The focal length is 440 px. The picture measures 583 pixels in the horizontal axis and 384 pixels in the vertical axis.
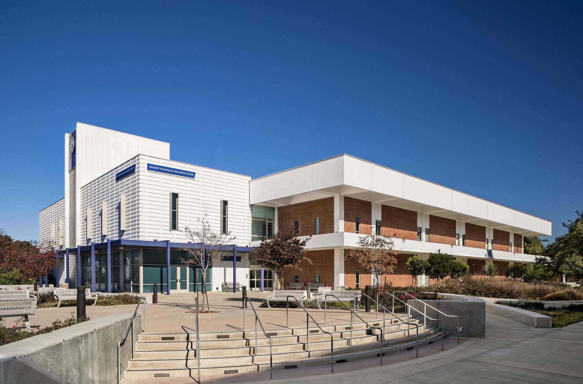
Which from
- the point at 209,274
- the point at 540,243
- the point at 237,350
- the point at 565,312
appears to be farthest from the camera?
the point at 540,243

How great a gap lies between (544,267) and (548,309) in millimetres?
21839

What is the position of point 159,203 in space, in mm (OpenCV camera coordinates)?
(-10021, 877, 33625)

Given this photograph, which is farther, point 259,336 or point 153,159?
point 153,159

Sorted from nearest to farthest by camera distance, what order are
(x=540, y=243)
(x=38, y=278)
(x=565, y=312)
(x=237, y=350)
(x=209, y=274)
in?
(x=237, y=350) → (x=565, y=312) → (x=209, y=274) → (x=38, y=278) → (x=540, y=243)

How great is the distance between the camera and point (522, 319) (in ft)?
55.3

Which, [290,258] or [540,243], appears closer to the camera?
[290,258]

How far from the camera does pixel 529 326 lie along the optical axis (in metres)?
16.0

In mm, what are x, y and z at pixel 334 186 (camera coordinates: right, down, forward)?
(3097, -401, 31938)

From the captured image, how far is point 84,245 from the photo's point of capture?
139 feet

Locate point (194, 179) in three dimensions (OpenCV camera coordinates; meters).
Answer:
(-7.82, -1.02, 35.66)

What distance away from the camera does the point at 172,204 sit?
3438cm

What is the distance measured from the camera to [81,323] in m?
8.21

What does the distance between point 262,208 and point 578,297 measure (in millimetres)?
24621

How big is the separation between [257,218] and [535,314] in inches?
1035

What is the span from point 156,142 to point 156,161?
18.2m

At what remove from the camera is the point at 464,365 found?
10070 millimetres

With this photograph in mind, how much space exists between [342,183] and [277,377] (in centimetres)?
2287

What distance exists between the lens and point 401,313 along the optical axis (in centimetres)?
1670

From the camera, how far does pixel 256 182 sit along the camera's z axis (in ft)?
128

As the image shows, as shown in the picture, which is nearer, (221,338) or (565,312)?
(221,338)

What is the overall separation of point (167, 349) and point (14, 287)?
2222cm

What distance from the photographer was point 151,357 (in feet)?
32.7
